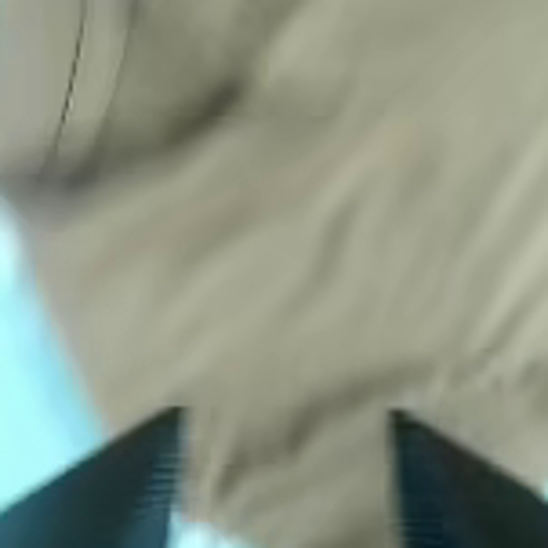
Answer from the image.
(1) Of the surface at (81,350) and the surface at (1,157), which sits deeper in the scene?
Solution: the surface at (81,350)
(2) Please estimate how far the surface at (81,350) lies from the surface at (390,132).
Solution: 119mm
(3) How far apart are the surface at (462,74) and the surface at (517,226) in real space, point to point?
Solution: 84mm
